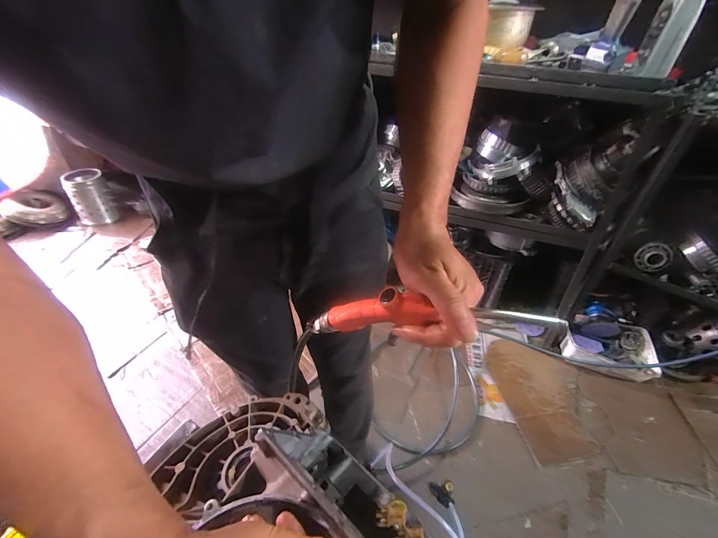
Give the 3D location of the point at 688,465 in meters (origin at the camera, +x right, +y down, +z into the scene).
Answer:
(0.994, 0.594, 1.029)

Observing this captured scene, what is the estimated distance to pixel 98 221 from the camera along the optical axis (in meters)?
1.752

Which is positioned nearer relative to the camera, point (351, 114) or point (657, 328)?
point (351, 114)

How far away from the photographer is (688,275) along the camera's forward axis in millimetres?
1045

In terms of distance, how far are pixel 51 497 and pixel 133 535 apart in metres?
0.048

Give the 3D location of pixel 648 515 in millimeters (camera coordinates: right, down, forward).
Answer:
(791, 674, 932)

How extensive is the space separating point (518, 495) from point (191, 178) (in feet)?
3.657

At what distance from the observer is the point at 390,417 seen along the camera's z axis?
3.533 ft

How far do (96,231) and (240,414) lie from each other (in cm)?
172.8

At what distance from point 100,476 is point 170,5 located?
0.858ft

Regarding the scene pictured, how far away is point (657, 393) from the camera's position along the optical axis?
48.01 inches

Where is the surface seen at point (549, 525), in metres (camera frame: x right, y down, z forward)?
(0.501, 0.673, 0.897)

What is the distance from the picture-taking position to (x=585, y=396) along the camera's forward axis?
1.180 m

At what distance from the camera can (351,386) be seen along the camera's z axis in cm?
69.6

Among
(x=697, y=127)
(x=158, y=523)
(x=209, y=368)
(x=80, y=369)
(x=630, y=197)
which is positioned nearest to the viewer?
(x=158, y=523)

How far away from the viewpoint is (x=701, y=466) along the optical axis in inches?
40.98

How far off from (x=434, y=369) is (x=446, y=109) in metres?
1.045

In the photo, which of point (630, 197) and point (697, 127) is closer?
point (697, 127)

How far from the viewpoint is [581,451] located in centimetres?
102.9

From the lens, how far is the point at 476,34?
0.324m

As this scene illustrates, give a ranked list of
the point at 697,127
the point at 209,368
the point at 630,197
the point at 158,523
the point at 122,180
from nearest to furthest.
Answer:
the point at 158,523 < the point at 697,127 < the point at 630,197 < the point at 209,368 < the point at 122,180

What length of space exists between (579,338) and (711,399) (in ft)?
1.526
